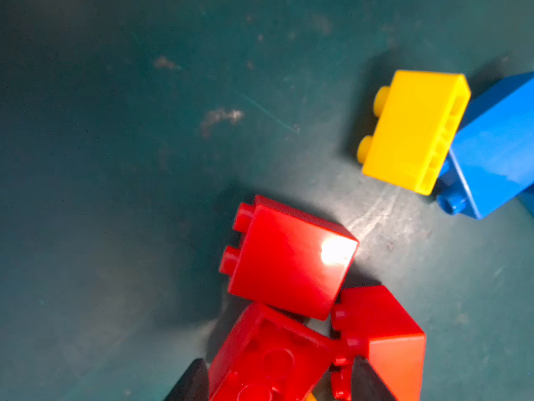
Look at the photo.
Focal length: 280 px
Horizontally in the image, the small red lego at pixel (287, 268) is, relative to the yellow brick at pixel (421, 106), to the left.
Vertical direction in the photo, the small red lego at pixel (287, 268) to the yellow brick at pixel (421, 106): up.
